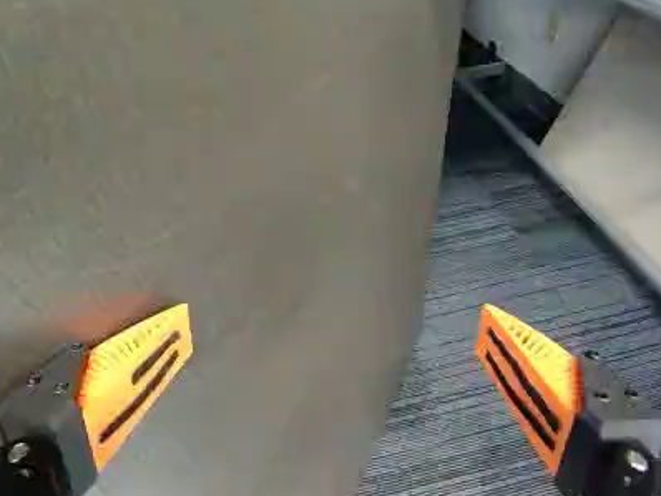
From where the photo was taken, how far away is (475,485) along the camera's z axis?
2.784 ft

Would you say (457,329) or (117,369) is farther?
(457,329)

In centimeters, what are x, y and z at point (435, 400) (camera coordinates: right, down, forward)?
(24.9, 36.0, 96.4)

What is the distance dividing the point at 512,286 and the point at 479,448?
1.517 ft

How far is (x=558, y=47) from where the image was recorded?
1486 mm

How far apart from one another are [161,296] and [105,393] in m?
0.048

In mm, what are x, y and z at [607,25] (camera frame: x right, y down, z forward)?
(887, -715, 1234)

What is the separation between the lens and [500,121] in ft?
4.910

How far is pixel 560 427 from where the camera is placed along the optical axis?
12.5 centimetres

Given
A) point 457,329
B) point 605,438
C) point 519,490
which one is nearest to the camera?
point 605,438

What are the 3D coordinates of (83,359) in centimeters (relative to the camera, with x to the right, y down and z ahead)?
(-8.6, 3.9, 13.7)

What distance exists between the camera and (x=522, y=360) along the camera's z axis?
14.7 centimetres

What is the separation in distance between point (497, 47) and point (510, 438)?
1.745 m

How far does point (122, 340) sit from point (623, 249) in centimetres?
132.4

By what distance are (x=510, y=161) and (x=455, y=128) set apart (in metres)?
0.285

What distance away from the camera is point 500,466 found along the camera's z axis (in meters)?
0.866

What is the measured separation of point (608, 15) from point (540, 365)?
5.130ft

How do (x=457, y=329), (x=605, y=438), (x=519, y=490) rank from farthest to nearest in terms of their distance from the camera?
1. (x=457, y=329)
2. (x=519, y=490)
3. (x=605, y=438)

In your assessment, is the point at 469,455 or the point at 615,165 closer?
the point at 469,455

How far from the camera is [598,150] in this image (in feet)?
4.034

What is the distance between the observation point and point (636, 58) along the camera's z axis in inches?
41.74

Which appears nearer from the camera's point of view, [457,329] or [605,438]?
[605,438]

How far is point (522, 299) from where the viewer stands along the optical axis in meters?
1.123
